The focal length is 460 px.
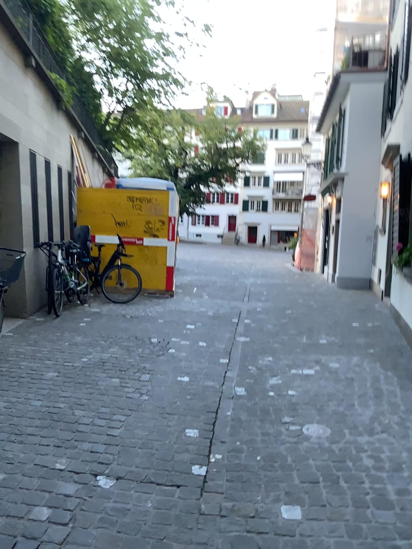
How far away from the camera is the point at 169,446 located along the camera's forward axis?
2.75 metres

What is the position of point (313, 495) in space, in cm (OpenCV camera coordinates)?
(53, 112, 226)

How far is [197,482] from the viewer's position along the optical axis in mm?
2381

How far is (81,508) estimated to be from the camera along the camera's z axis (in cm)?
210

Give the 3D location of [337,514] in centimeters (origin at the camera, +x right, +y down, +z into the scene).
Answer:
(61, 114, 211)

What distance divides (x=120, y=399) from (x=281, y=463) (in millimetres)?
1371

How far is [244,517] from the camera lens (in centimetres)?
211

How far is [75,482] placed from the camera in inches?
90.4

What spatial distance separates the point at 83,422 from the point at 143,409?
17.8 inches

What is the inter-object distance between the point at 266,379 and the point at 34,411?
1.91 meters

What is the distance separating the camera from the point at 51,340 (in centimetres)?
492

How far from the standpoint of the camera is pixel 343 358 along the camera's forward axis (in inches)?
177

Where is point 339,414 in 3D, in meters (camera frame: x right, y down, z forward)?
(0.94, 1.02, 3.21)

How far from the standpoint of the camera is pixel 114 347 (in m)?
4.85

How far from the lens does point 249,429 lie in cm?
302

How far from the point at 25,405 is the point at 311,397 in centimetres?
211
